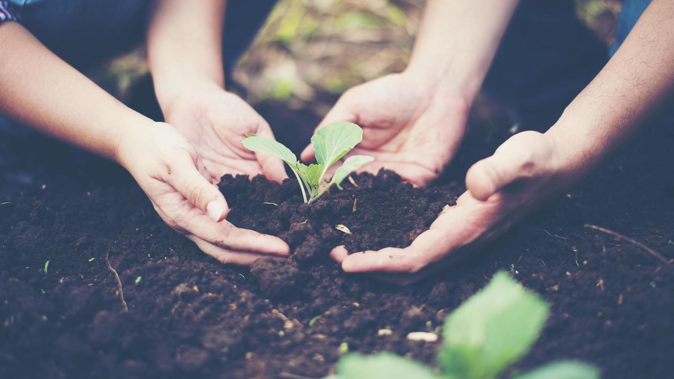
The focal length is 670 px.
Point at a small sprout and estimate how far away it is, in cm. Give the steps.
Location: (325, 157)
Endpoints: (247, 148), (371, 157)
Size in the image = sqrt((371 - 247)**2 + (157 - 148)**2) = 124 px
Real size ~ 9.3 cm
Depth = focal length * real size / size in the image = 670 * 9.3 / 124 = 50.3 cm
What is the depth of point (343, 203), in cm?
50.8
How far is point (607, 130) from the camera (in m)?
0.485
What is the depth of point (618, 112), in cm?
48.8
